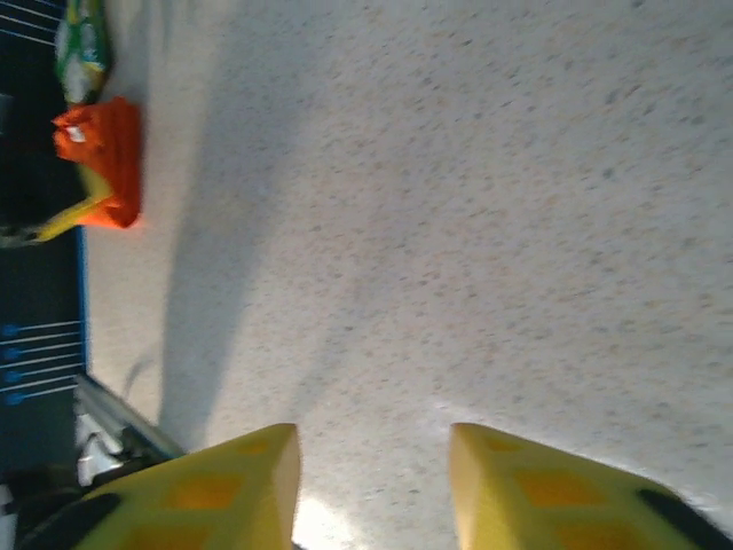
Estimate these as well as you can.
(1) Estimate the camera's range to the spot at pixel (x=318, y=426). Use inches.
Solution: 13.1 inches.
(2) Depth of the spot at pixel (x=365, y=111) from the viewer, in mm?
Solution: 280 millimeters.
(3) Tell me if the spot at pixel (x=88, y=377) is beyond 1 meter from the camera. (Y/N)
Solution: N.
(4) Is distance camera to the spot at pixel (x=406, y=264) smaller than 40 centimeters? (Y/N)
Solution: Y.
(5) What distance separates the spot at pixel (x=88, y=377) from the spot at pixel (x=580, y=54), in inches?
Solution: 31.3 inches.
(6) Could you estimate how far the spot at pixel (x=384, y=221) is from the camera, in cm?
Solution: 27.7 centimeters.
